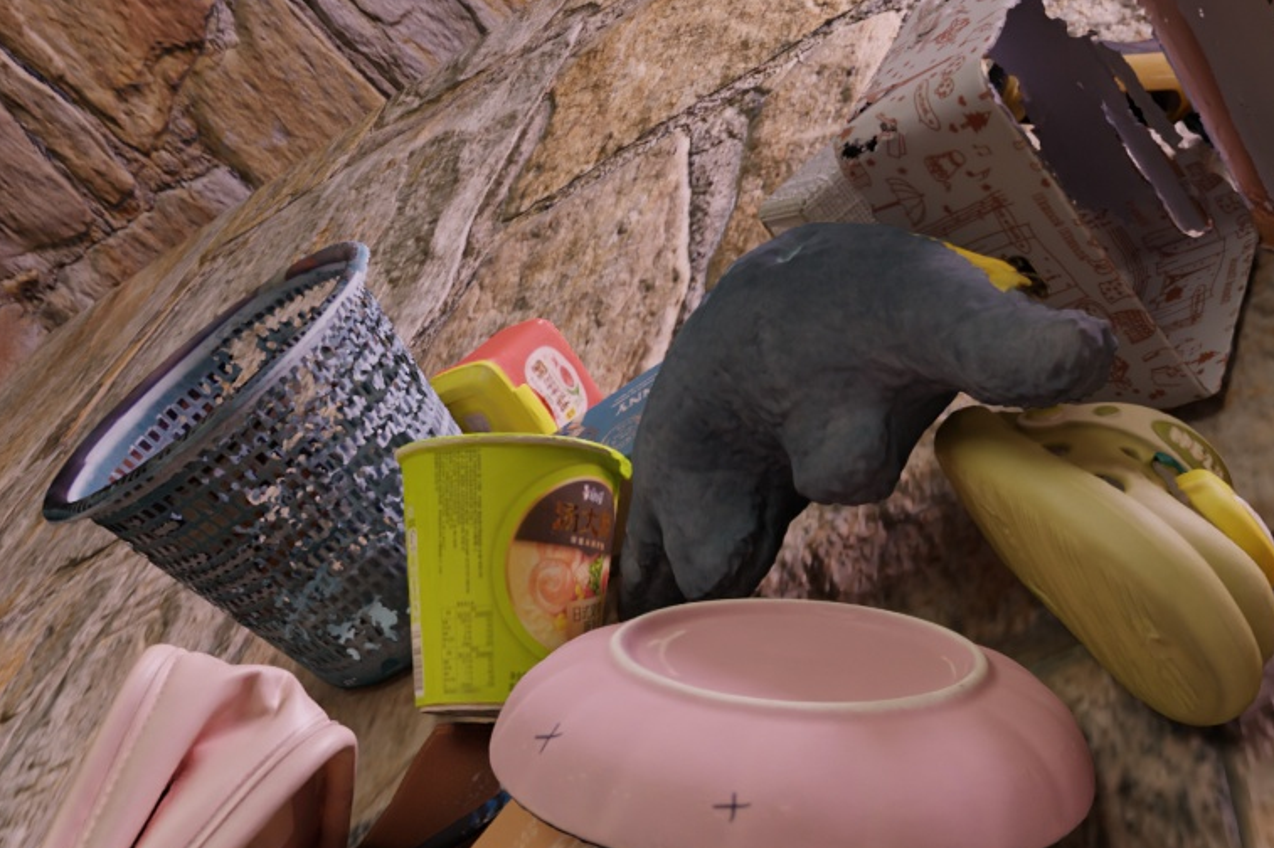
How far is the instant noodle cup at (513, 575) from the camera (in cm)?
72.6
